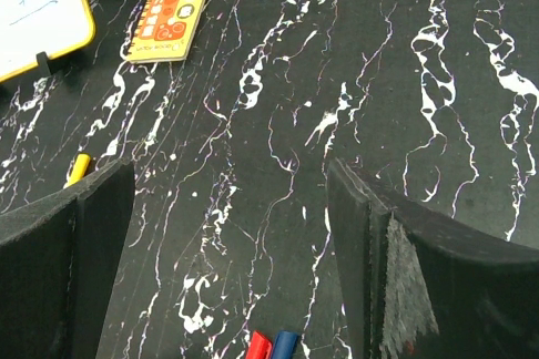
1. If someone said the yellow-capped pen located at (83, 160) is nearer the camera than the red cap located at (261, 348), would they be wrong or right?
wrong
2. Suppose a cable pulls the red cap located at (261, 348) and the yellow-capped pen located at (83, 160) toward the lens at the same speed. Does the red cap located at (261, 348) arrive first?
yes
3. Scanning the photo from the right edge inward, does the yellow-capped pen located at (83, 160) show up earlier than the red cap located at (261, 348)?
no
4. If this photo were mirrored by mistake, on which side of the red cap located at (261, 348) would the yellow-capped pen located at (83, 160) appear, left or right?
right
